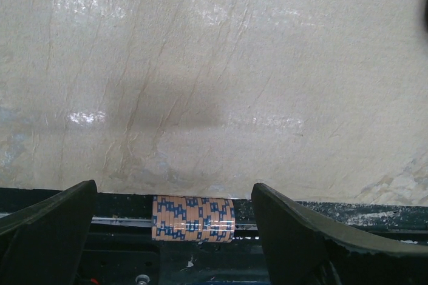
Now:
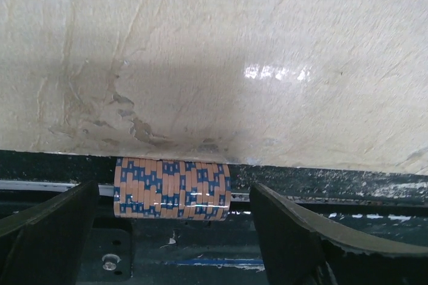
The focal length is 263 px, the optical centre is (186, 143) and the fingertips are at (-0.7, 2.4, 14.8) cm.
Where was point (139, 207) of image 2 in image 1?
[170, 231]
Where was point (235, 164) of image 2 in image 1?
[237, 198]
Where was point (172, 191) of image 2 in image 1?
[193, 218]
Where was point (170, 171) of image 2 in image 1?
[191, 204]
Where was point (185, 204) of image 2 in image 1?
[202, 228]
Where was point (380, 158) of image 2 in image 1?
[341, 192]
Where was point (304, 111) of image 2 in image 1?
[281, 160]
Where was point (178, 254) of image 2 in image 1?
[194, 277]
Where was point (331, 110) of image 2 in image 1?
[299, 158]
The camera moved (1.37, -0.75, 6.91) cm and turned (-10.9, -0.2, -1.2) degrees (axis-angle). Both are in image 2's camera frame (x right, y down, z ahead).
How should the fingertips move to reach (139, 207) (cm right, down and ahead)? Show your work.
In image 1: (170, 231)
Lens distortion: small
Corrected for the turn = (170, 231) rotated by (10.9, 0.2, 1.2) degrees = (170, 178)
Parallax in x = 170 - 139 = 31 px
Pixels from centre = 170 - 186 = -16 px
Depth = (focal length * move right - pixels from centre * move ahead) / parallax = (263 * 1.37 - (-16) * 6.91) / 31 = (360.31 - (-110.56)) / 31 = 470.87 / 31 = 15.2 cm
Right of the camera = (x - centre x) * depth / focal length = (139 - 186) * 15.2 / 263 = -2.7 cm
Down from the camera = (y - centre y) * depth / focal length = (207 - 143) * 15.2 / 263 = 3.7 cm
Offset = (right, down, depth) - fingertips = (-2.7, 3.7, 15.2) - (-0.7, 2.4, 14.8) = (-2.0, 1.3, 0.4) cm
Between the fingers? maybe
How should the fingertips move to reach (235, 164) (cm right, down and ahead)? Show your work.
In image 1: (237, 198)
Lens distortion: small, but the shift is too small to rely on once the turn is undone
Estimated depth: about 16.5 cm
Right of the camera = (x - centre x) * depth / focal length = (235 - 186) * 16.5 / 263 = 3.1 cm
Down from the camera = (y - centre y) * depth / focal length = (164 - 143) * 16.5 / 263 = 1.3 cm
Offset = (right, down, depth) - fingertips = (3.1, 1.3, 16.5) - (-0.7, 2.4, 14.8) = (3.8, -1.1, 1.7) cm
Between the fingers? no
